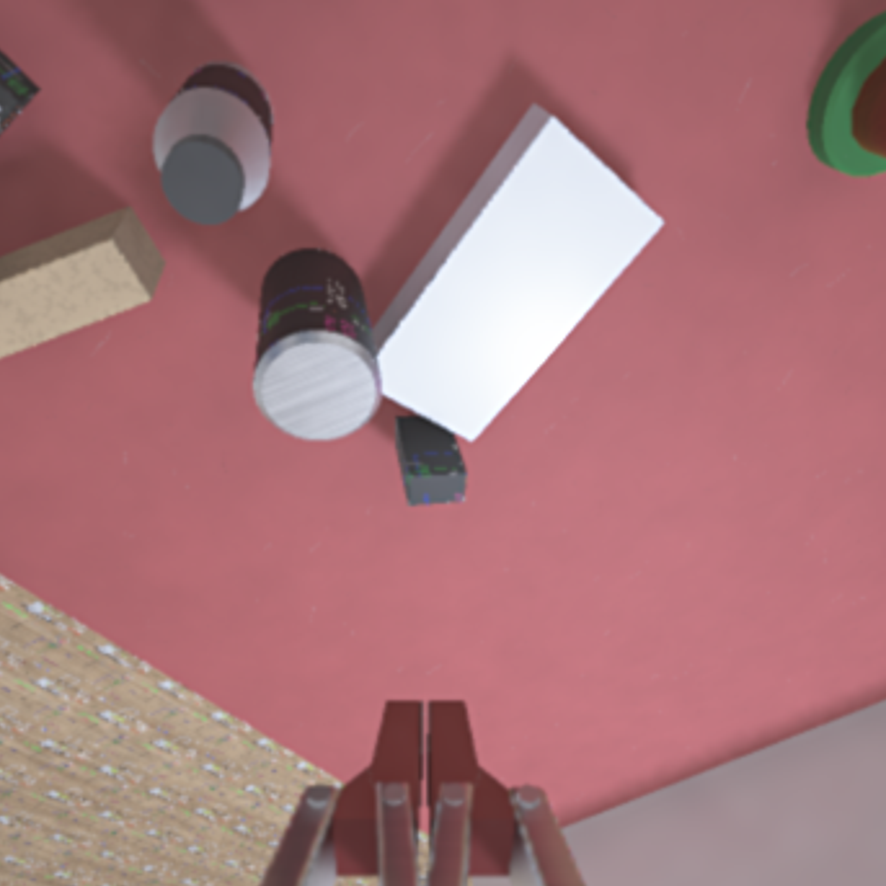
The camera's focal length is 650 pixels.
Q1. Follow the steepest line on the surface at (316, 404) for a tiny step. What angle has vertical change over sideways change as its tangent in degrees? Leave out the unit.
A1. 0

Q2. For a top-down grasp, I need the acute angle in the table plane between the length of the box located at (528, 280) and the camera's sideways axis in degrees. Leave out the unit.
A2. 52

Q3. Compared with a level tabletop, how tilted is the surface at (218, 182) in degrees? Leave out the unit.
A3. 0

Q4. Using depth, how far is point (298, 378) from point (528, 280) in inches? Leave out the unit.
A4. 6.6

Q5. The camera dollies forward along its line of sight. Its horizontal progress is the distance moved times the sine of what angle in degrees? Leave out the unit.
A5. 38

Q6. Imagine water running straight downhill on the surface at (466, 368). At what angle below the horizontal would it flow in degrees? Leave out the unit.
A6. 0

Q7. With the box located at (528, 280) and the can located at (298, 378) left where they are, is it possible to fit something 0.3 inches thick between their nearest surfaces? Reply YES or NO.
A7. YES

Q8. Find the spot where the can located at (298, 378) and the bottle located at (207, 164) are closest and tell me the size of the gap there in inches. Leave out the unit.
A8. 2.2

